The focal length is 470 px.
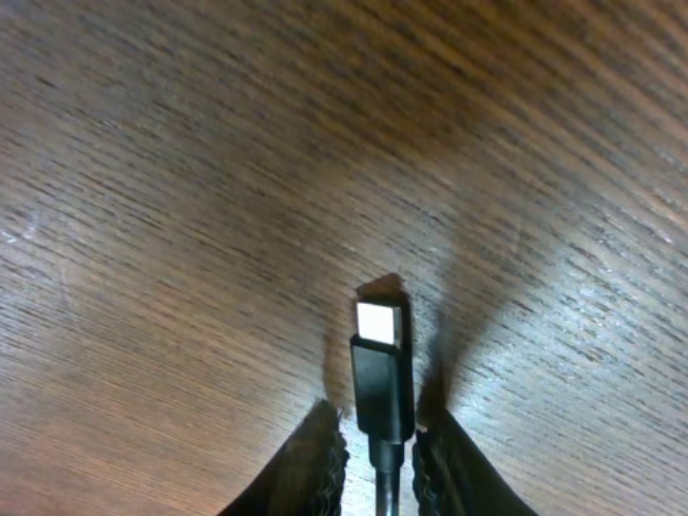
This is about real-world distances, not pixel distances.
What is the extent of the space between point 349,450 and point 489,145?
80 mm

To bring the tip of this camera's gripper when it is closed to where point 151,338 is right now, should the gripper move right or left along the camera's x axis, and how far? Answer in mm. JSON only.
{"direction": "left", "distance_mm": 47}

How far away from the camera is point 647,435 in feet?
0.29

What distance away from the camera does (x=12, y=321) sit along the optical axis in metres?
0.10

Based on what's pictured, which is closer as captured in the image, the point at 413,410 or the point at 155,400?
the point at 413,410

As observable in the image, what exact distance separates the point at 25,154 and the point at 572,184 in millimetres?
82

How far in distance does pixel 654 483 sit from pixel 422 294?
0.07 metres

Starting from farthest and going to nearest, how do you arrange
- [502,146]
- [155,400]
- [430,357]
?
[155,400]
[430,357]
[502,146]

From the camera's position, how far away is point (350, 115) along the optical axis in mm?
62

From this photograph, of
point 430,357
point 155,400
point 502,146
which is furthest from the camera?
point 155,400

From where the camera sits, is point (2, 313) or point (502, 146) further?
point (2, 313)

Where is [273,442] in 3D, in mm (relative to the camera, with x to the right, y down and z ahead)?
(-17, 44, 113)

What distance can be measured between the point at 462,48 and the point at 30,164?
6.8cm

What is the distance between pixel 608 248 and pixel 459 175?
0.03 metres

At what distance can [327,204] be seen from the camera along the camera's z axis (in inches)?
2.80

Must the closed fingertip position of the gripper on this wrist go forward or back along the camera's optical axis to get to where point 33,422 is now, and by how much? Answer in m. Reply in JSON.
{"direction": "forward", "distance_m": 0.031}

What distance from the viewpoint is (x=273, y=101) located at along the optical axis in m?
0.06

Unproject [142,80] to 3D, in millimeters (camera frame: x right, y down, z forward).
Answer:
(-27, -24, 65)

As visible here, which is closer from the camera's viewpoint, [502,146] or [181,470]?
[502,146]

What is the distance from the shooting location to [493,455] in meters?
0.10

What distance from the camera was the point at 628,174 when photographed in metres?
0.06

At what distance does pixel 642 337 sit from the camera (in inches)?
2.96

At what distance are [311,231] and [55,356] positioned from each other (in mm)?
71

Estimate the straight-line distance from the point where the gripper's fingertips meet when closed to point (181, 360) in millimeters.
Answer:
44

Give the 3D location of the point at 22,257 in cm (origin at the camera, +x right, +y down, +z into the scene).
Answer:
(-5.9, 0.0, 9.0)

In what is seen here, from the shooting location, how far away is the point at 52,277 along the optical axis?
0.09 m

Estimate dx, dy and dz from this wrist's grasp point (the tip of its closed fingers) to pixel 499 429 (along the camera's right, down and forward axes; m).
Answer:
(0.025, 0.002, 0.001)
